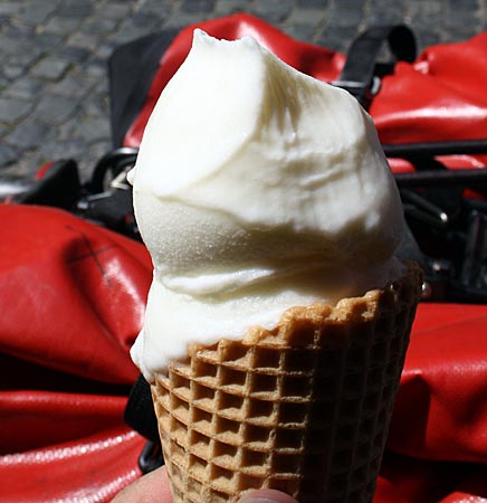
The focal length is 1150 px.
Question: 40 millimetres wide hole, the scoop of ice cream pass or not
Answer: No.

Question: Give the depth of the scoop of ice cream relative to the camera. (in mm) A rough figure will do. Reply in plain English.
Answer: Somewhere near 285 millimetres.

